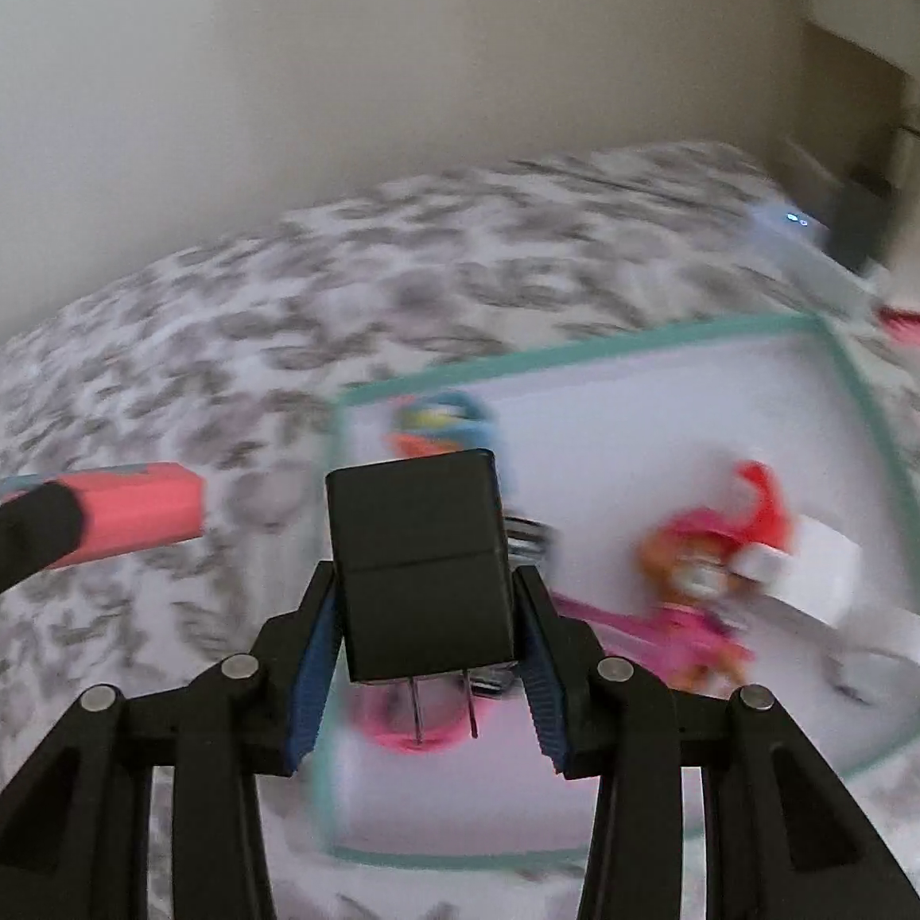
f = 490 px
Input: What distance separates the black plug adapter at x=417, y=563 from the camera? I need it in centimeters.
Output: 9.9 centimeters
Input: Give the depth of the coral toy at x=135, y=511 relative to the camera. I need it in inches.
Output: 4.5 inches
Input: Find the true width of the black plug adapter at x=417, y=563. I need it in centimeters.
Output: 3.6 centimeters
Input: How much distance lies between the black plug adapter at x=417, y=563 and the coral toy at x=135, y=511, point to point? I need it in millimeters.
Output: 77 millimeters
